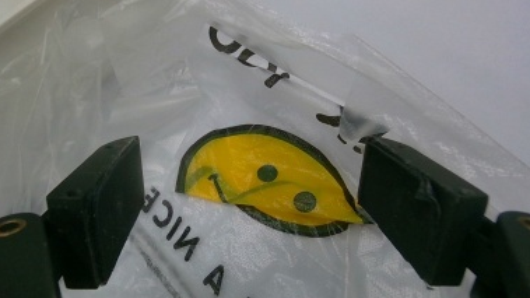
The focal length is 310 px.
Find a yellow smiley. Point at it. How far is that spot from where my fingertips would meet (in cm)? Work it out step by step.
Where the fingertips would meet: at (258, 163), depth ≈ 11.2 cm
Yellow smiley: at (252, 168), depth ≈ 18.0 cm
Ahead = object depth − fingertip depth = 18.0 − 11.2 = 6.8 cm
Right of the fingertips ≈ 0.2 cm
Down from the fingertips ≈ 0.7 cm
Total distance = √(ahead² + right² + down²) = √(6.8² + 0.2² + 0.7²) = 6.8 cm
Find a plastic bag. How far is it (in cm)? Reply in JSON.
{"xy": [179, 67], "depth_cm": 20.4}
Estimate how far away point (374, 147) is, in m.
0.093
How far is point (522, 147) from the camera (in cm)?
16.2
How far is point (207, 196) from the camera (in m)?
0.178
